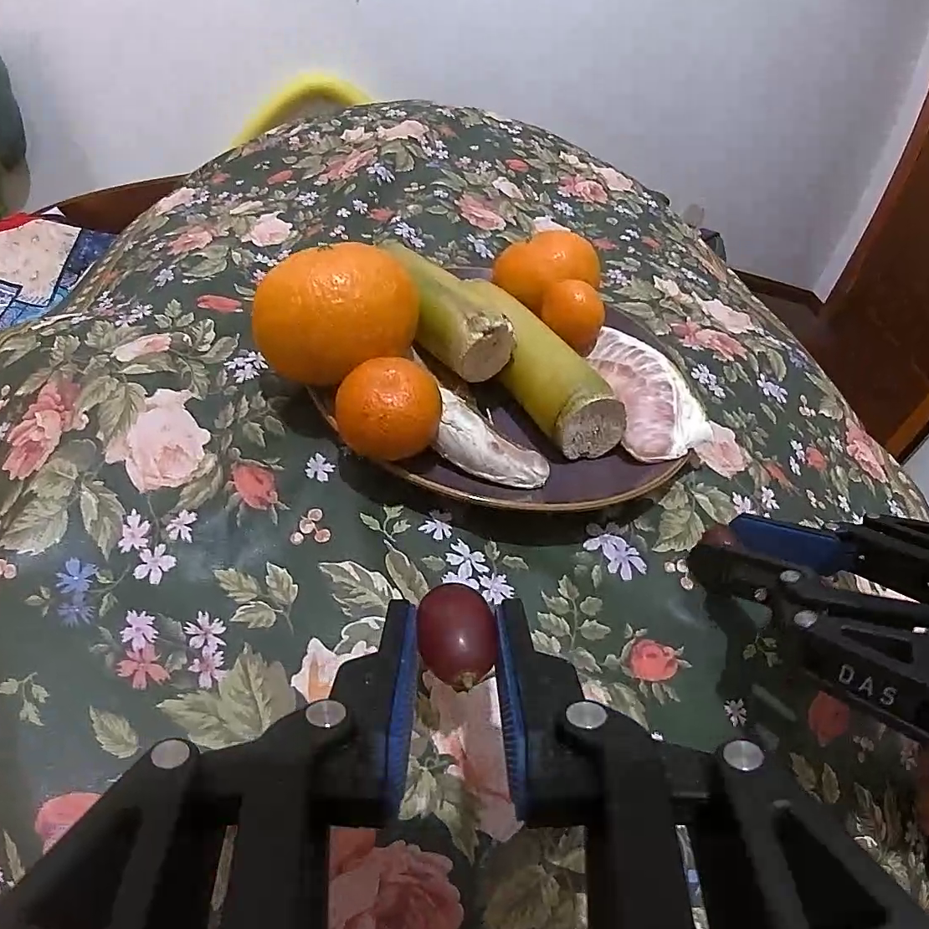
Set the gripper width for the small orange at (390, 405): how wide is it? 3.6 cm.
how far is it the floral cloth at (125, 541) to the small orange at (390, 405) 10.8 cm.
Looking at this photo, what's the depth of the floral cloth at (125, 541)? 15.5 cm.
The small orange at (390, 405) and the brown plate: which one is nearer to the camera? The small orange.
